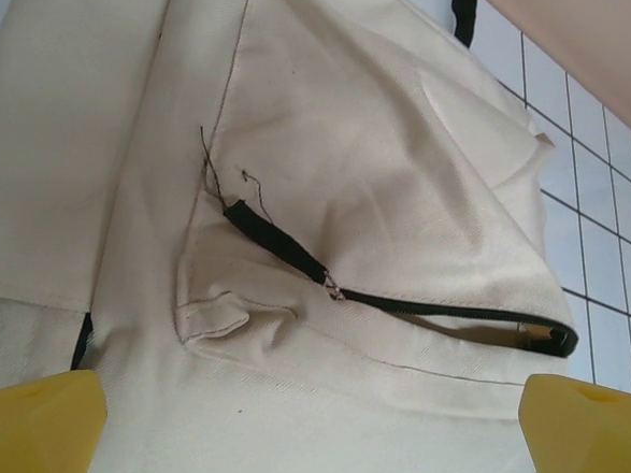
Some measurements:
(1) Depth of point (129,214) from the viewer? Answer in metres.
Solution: I'd say 0.17 metres.
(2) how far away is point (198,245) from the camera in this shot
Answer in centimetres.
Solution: Roughly 17 centimetres.
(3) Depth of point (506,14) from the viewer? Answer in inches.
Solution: It's roughly 19 inches from the lens.
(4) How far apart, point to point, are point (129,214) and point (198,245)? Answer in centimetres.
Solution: Best guess: 3 centimetres.
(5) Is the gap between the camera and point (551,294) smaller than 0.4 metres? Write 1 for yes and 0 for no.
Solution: 1
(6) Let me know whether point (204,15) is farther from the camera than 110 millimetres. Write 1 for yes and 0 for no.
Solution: 1
